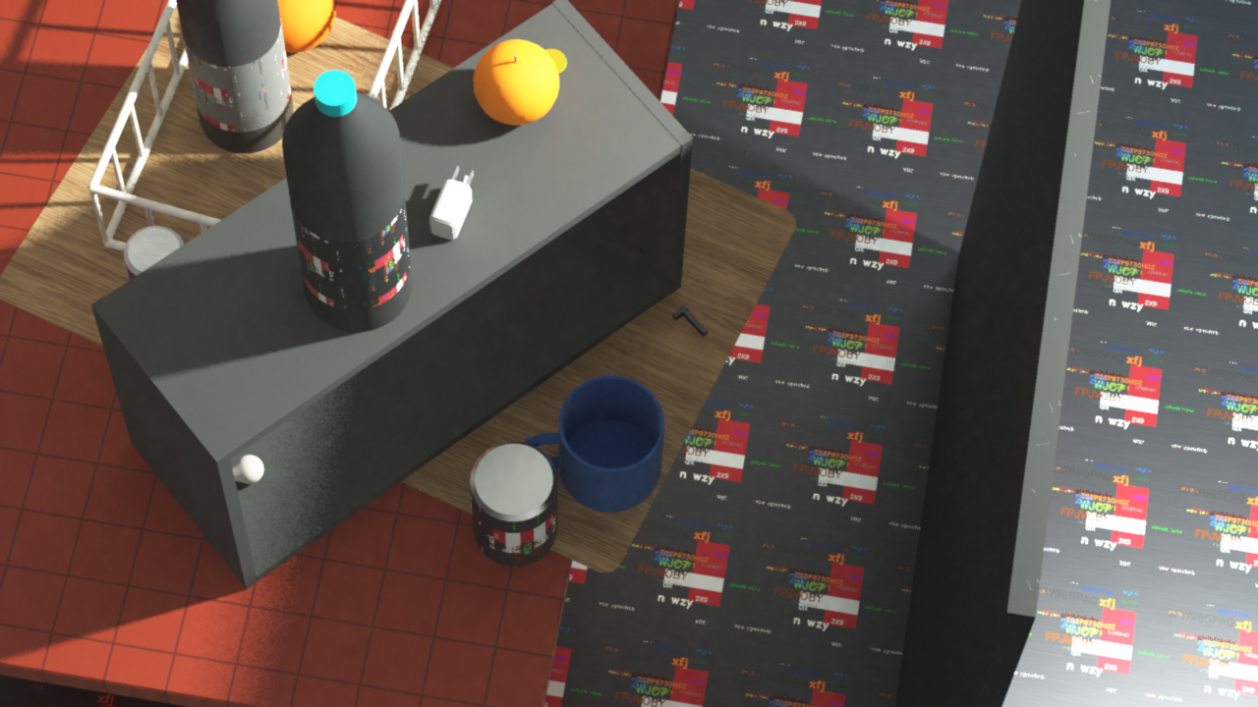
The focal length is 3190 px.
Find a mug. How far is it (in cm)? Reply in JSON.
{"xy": [608, 443], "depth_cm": 282.5}
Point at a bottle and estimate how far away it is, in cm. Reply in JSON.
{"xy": [348, 205], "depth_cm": 237.9}
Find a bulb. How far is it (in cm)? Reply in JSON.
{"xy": [248, 469], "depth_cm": 277.2}
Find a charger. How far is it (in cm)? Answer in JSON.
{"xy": [451, 207], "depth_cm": 258.8}
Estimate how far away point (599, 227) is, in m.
2.911
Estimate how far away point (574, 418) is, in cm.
280.0
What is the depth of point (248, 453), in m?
2.805
